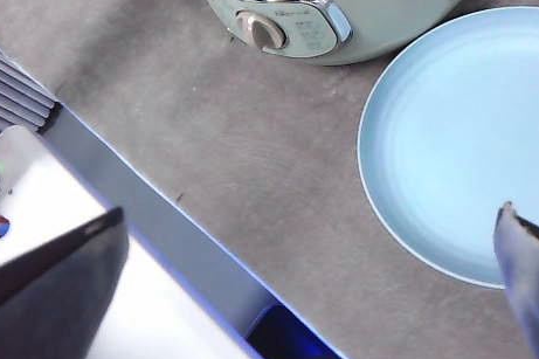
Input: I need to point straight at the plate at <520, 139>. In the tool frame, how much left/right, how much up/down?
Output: Shift 14.4 cm to the right and 7.3 cm down.
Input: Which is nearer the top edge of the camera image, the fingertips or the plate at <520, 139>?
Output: The plate at <520, 139> is closer to the top edge than the fingertips.
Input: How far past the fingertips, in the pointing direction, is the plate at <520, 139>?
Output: Still 22.1 cm.
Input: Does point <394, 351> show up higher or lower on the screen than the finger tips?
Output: In the photo, point <394, 351> appears lower than the finger tips.
